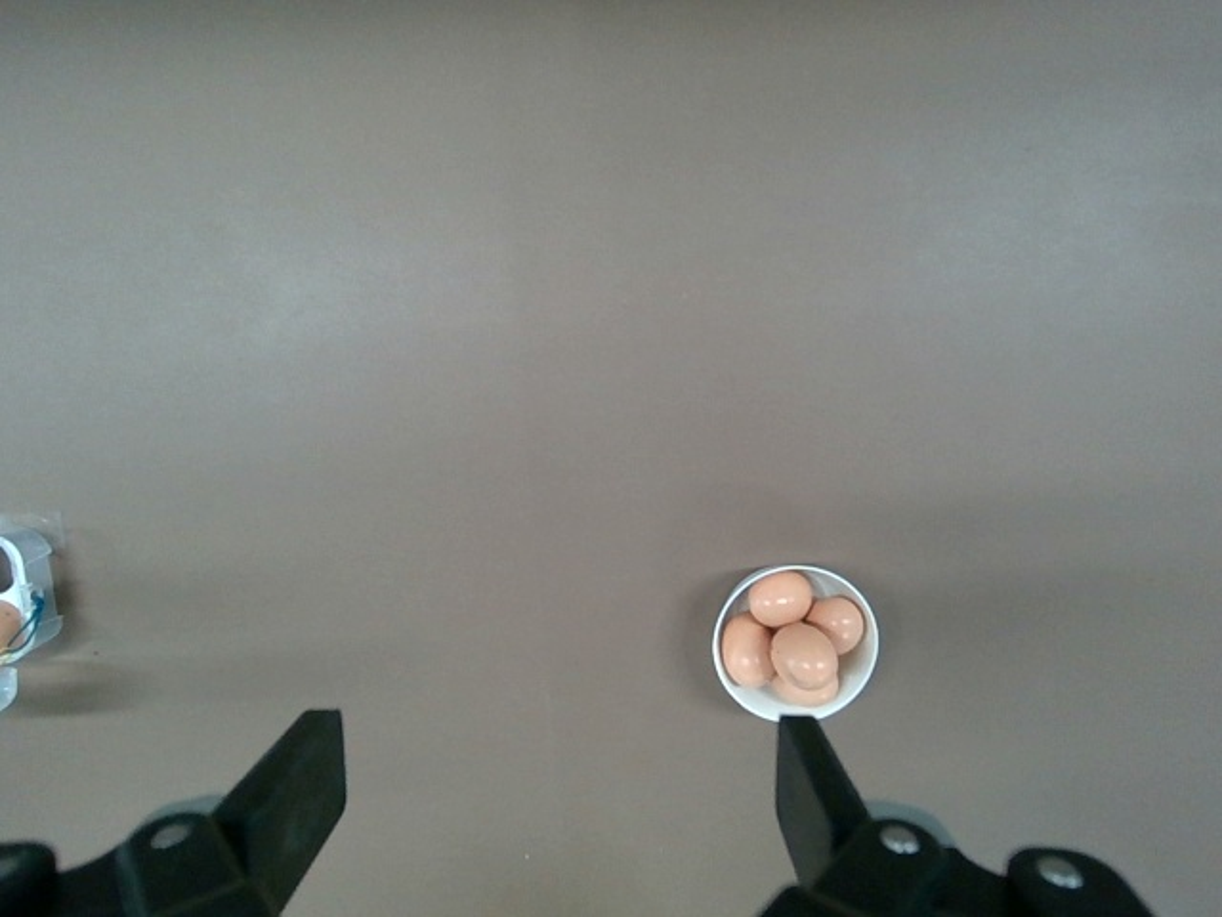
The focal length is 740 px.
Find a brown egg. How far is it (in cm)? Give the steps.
Location: (745, 639)
Opposite edges: (748, 616), (748, 686)
Size in the image = 686 − 616 = 70 px
Physical size ≈ 5.0 cm
Depth = focal length × physical size ÷ size in the image = 740 × 5.0 ÷ 70 = 52.9 cm
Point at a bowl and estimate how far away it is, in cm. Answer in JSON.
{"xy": [860, 663], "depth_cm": 53.3}
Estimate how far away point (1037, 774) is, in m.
0.58
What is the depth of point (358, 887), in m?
0.61
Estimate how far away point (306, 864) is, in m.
0.13
